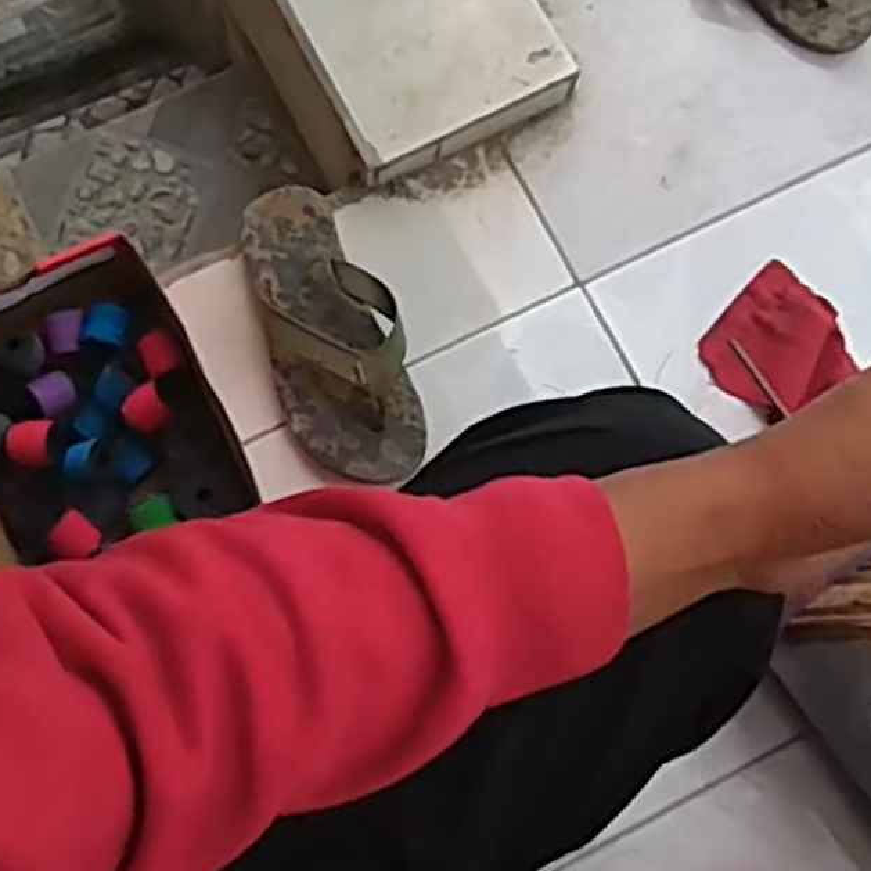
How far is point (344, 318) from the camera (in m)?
0.857
